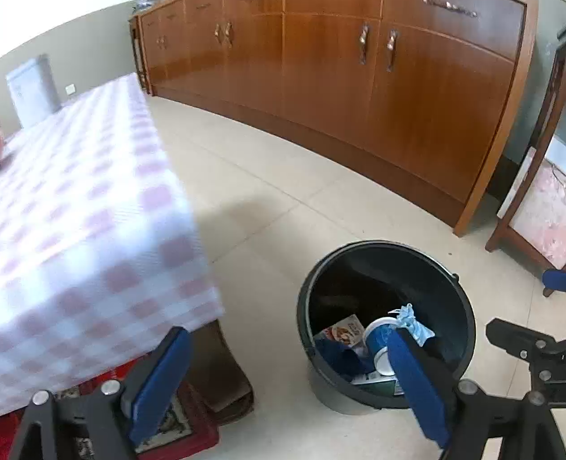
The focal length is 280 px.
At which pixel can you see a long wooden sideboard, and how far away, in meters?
(339, 62), 0.751 meters

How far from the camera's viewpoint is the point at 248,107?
1198 mm

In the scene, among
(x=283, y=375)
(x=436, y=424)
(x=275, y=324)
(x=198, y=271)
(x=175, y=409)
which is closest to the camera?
(x=436, y=424)

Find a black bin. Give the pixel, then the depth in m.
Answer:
[326, 273], 0.374 m

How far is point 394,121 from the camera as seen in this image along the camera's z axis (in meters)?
0.739

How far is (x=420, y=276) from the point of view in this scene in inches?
15.23

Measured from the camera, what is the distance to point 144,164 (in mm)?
149

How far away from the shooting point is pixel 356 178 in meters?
0.949

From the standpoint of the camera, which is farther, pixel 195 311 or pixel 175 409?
pixel 175 409

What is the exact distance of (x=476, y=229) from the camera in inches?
30.41

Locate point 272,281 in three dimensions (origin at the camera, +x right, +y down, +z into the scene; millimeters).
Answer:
(-25, 120, 634)

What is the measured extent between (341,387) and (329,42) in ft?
3.004

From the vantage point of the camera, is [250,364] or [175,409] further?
[250,364]

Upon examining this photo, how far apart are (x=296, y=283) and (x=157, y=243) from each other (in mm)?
536

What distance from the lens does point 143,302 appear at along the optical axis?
0.405 feet

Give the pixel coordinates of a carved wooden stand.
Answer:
[550,124]

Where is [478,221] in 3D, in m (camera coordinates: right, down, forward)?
(0.697, -0.049, 0.804)

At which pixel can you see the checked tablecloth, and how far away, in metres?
(70, 219), 0.117 metres

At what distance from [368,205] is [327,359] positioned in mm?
590

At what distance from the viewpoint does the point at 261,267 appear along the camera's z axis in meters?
0.664

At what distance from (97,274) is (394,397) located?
0.290 m
